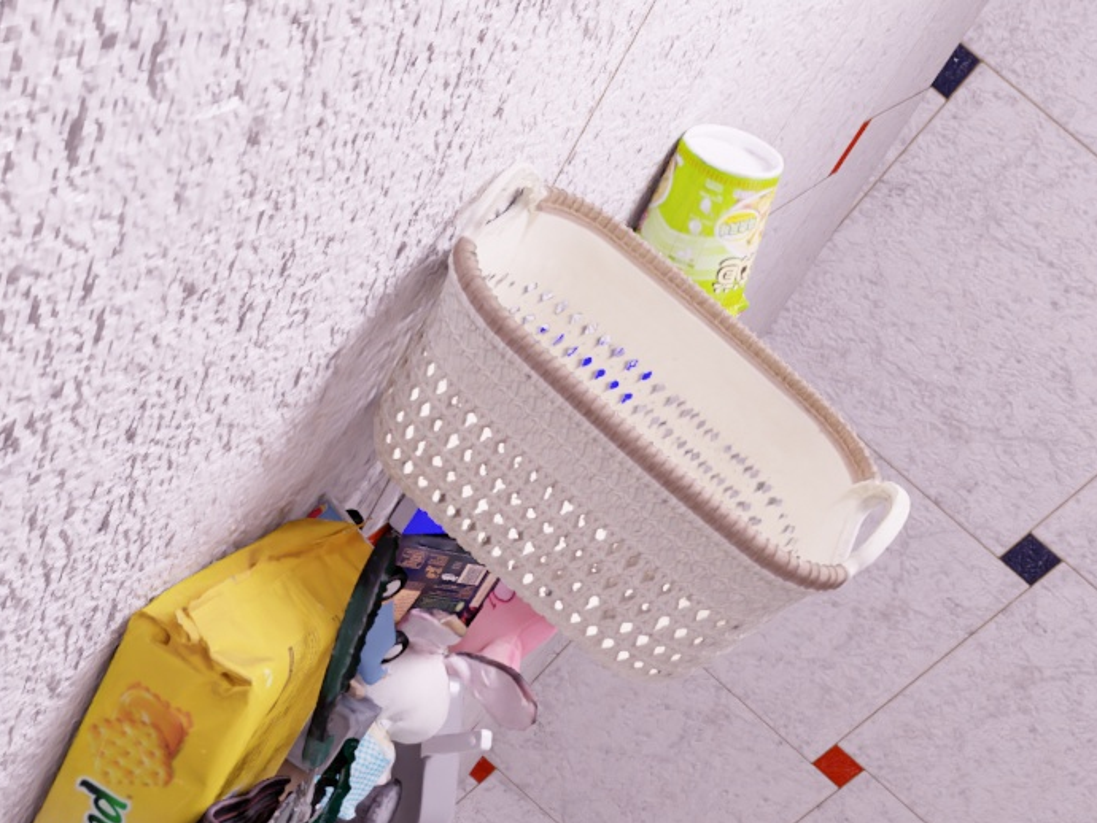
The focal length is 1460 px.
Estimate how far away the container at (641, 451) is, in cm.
71.9
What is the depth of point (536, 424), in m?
0.989
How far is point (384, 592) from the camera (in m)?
0.797
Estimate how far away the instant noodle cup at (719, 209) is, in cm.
100.4
